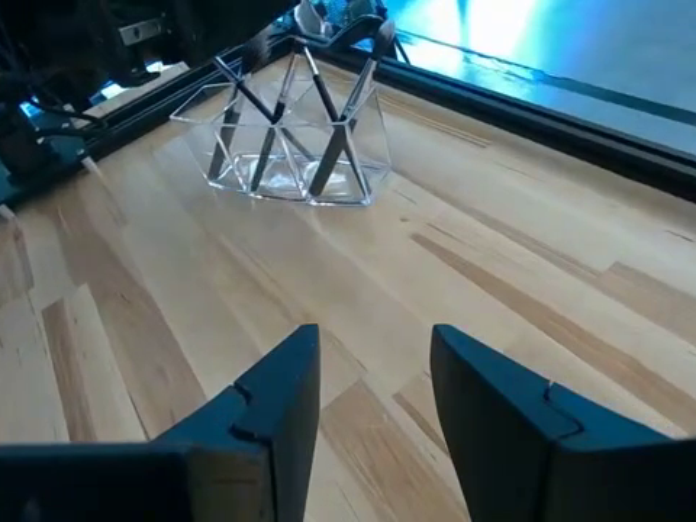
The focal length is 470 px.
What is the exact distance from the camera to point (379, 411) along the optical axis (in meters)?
0.26

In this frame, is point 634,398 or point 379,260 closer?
point 634,398

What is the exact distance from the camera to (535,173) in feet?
1.19

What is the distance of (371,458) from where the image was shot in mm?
245

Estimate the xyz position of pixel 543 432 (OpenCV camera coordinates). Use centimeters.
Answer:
(2.5, 2.2, 6.2)

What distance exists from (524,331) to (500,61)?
224.0 cm

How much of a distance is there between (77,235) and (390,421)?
382 mm

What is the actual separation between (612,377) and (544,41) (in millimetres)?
2408

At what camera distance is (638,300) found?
0.880ft

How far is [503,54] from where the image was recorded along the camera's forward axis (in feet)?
7.35

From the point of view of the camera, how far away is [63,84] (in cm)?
37.8

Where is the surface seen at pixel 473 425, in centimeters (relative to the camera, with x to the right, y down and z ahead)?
(2.2, 2.9, 8.2)

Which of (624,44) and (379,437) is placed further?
(624,44)

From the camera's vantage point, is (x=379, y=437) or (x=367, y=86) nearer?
(x=379, y=437)

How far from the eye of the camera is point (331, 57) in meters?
0.58

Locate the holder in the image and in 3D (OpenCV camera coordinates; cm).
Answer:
(293, 145), at (-4.8, -10.2, 41.7)

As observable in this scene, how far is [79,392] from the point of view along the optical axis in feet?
1.07

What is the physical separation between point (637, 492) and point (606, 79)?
223.8 centimetres
